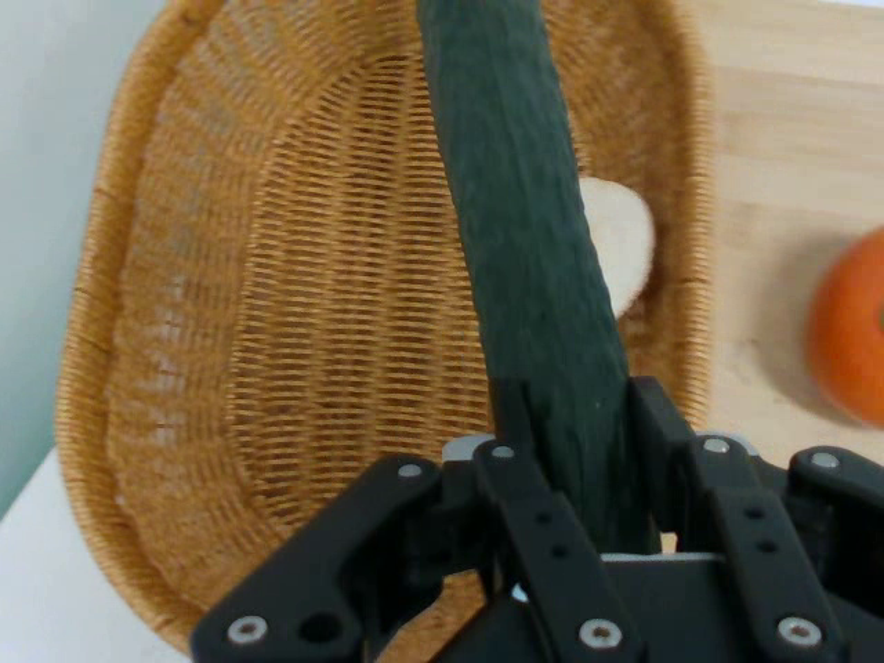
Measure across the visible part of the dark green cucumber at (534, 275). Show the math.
Physical span: about 3.0 cm
Endpoints: (473, 289), (597, 262)
Apparent span = sqrt((597 - 473)^2 + (289 - 262)^2) = 127 px
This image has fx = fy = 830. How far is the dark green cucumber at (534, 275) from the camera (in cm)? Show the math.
Distance = focal length * physical span / apparent span = 830 * 3.0 / 127 = 19.6 cm
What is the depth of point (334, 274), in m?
0.409
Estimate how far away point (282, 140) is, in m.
0.429
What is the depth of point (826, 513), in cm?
14.2
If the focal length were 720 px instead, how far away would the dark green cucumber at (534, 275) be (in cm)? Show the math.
Distance = focal length * physical span / apparent span = 720 * 3.0 / 127 = 17.0 cm
